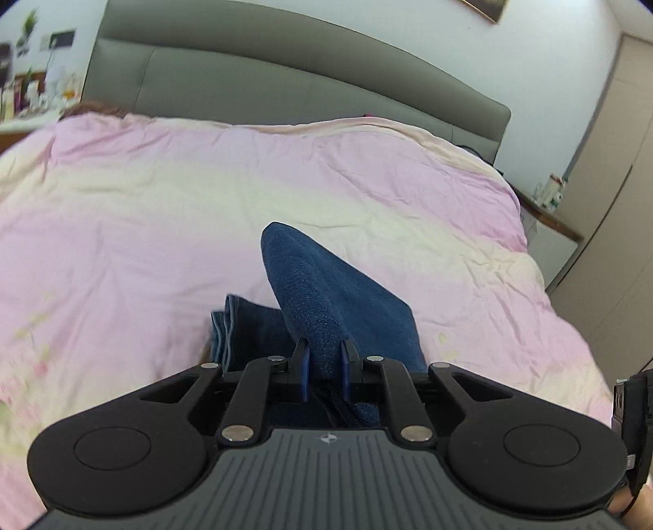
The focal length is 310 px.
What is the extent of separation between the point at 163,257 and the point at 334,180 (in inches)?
18.79

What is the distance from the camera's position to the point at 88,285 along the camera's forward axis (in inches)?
12.51

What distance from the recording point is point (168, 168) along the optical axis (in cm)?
57.4

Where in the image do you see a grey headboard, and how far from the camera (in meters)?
(286, 82), 0.941 meters

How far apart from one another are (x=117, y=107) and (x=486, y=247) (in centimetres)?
136.9

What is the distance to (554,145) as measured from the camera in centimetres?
154.1

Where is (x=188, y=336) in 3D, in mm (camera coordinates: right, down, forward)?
(-170, 79, 326)

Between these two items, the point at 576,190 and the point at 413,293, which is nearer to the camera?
the point at 413,293

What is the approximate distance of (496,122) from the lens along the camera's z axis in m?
1.114

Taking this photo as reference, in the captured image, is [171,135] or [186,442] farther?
[171,135]

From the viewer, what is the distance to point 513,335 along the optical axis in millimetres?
513

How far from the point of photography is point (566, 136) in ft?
4.920

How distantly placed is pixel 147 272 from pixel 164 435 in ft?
1.279

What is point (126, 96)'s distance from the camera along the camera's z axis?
0.809 meters

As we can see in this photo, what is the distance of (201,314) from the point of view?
355 mm

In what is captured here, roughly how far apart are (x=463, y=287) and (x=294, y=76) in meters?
0.930

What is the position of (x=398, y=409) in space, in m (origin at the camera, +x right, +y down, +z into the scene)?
(0.017, 0.035, 0.069)
